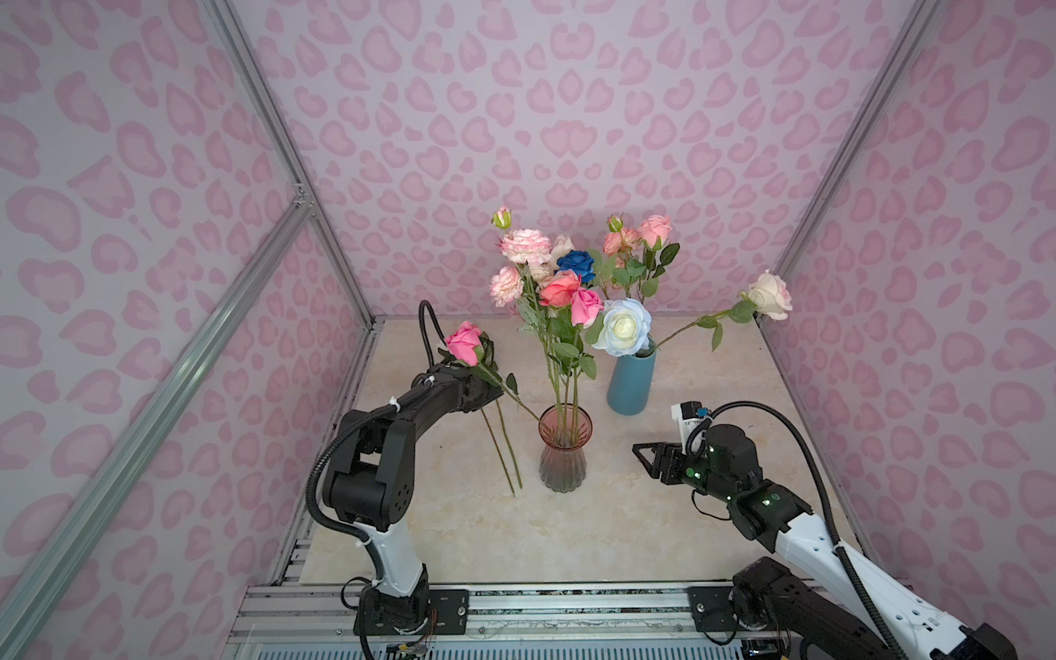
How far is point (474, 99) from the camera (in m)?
0.836
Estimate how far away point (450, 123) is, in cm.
86.5
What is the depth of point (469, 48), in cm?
76.9
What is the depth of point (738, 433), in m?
0.626
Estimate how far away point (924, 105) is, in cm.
73.4
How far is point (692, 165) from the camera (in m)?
0.932
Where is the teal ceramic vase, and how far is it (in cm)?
(630, 386), 98.8 cm
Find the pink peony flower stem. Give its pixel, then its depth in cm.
(522, 250), 60.6 cm
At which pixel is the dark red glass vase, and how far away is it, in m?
(565, 428), 0.798 m
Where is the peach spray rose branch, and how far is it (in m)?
(543, 271), 0.715 m
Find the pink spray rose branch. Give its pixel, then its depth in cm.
(638, 266), 78.7 cm
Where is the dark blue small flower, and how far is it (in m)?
(580, 262), 0.687 m
